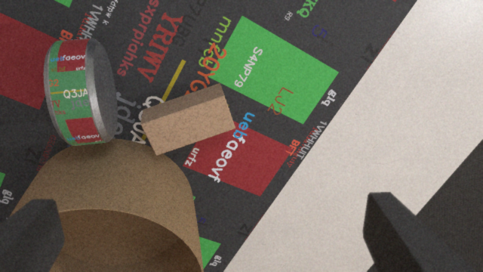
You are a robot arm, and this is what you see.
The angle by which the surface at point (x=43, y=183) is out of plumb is 2°.
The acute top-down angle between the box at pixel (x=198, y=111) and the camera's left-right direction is 17°.
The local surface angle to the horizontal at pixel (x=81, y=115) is 1°.
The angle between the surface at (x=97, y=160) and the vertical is 2°.
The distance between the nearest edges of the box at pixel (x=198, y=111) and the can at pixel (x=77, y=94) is 0.8 in.
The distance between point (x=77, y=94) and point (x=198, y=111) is 4.3 in.
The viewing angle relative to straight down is 29°.
